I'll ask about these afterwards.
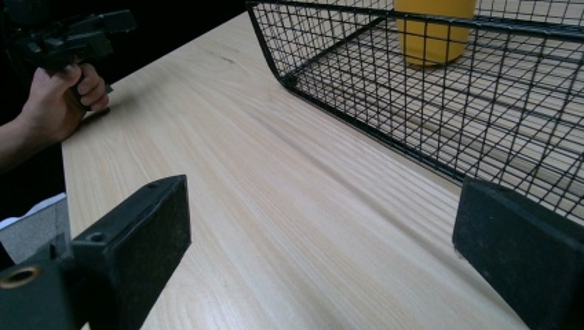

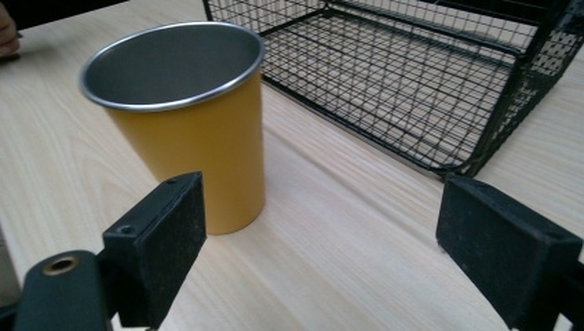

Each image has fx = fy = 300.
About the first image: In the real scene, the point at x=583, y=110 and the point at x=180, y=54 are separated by 55.7 cm, point to point.
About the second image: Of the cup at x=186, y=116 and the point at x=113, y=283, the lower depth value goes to the point at x=113, y=283.
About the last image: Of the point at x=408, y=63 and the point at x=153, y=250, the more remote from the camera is the point at x=408, y=63.
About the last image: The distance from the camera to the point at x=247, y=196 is 18.6 cm.
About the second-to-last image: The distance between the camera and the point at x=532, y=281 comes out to 6.7 cm.
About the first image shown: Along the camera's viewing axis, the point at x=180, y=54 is 55.0 cm out.
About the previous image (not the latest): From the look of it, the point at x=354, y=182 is 22.3 cm from the camera.
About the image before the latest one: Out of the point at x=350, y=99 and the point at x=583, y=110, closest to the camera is the point at x=583, y=110.
